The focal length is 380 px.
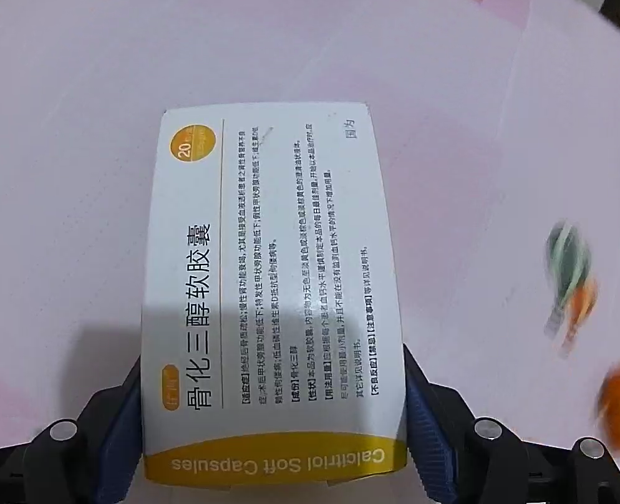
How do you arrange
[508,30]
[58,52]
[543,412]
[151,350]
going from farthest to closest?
1. [508,30]
2. [58,52]
3. [543,412]
4. [151,350]

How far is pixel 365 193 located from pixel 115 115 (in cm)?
9.5

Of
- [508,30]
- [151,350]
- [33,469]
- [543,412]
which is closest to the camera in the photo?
[33,469]

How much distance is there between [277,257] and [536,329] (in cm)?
9.4

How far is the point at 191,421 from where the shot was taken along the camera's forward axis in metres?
0.072

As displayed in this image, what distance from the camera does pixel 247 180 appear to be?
0.090 meters

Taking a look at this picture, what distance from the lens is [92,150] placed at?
0.116 m

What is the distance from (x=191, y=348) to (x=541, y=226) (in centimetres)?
12.5

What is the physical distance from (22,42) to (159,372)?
0.588 feet

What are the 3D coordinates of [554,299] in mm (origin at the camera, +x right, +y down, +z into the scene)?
(89, 16, 117)

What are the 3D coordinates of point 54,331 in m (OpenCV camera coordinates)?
(-0.079, 0.025, 0.098)

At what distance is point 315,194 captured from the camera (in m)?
0.091

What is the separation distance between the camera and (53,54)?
0.127m

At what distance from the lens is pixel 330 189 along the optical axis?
0.302 feet

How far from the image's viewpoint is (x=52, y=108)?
0.391ft

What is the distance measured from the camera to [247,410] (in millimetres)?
74

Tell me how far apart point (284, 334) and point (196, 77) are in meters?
0.101

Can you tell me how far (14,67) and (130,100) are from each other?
0.078m

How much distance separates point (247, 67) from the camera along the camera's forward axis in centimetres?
13.0

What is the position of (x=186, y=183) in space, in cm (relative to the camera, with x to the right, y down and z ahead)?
(-3.0, -1.7, 8.9)

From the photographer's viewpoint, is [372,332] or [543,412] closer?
[372,332]

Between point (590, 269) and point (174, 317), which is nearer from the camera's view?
point (174, 317)

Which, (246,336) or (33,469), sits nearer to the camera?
(33,469)
